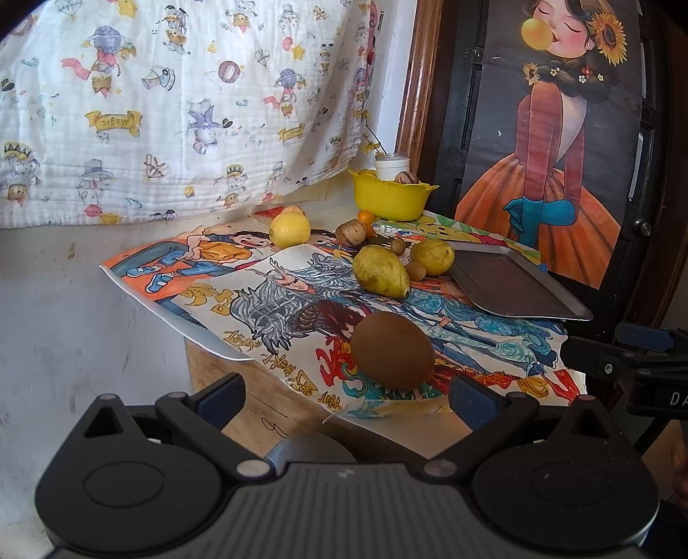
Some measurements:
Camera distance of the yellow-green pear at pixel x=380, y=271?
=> Around 338 millimetres.
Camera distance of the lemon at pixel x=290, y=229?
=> Around 429 millimetres.
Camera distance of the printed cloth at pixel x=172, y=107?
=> Around 289 millimetres.
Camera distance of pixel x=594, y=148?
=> Around 711 millimetres.
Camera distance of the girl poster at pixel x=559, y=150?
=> Around 777 millimetres.
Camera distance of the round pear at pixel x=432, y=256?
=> Around 415 millimetres.
